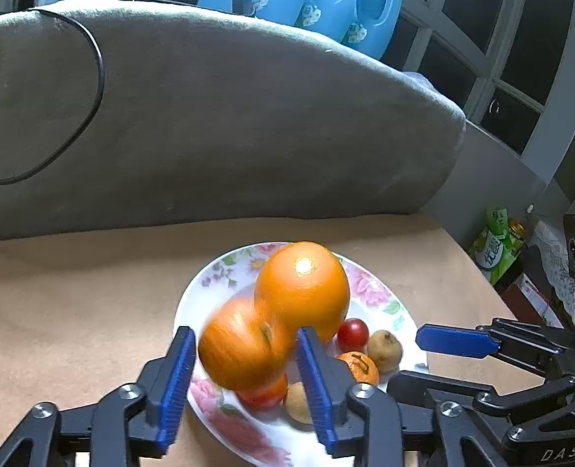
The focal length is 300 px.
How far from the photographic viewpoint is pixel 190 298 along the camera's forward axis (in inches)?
7.07

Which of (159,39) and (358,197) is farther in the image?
(358,197)

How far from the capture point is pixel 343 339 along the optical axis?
20.9 centimetres

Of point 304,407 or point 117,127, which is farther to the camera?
point 117,127

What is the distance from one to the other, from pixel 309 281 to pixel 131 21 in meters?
0.202

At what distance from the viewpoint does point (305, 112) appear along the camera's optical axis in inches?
9.82

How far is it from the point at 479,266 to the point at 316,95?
62.3 centimetres

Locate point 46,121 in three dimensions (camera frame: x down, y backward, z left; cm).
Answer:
(-8.4, -15.0, 16.2)

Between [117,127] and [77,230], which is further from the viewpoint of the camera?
[77,230]

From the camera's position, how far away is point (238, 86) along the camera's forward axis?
0.208m

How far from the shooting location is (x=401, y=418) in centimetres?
7.0

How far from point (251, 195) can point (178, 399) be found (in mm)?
229

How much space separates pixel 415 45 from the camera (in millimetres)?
1091

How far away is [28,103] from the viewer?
133 millimetres

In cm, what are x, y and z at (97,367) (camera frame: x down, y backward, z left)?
(8.2, -14.4, 11.5)

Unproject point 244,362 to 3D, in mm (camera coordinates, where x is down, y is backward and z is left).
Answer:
(45, -97, 14)

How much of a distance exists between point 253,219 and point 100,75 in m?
0.210

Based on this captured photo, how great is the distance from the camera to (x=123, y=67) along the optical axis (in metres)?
0.158

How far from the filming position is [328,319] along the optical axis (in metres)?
0.176

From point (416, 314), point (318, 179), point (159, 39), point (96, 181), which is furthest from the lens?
point (318, 179)

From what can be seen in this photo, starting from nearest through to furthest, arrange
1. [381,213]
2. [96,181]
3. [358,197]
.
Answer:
[96,181] → [358,197] → [381,213]

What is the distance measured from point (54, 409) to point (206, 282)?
14.4 centimetres

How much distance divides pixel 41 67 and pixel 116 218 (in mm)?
145
